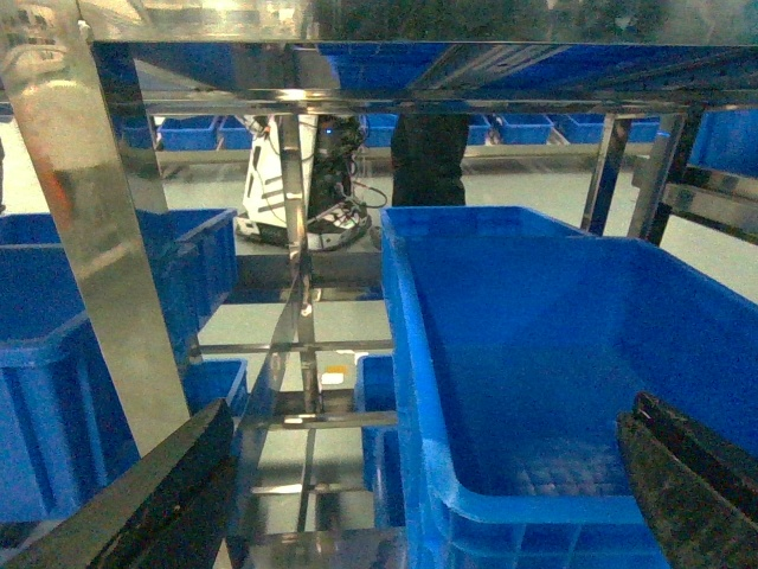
<question>How much lateral travel brings the tool tip in line with the blue box at (x=66, y=445)?
1: 26.3 cm left 2: 26.3 cm right</question>
<answer>1</answer>
<question>What distance along the pointing axis separates the jaws from the blue box at (x=66, y=445)?
1: 10.5 cm 2: 5.7 cm 3: 19.3 cm</question>
<answer>3</answer>
<question>on the wrist cam picture how far up or down is the blue box at (x=66, y=445) from where the fingers aim
1: 22.4 cm up 2: 22.4 cm down</question>
<answer>2</answer>
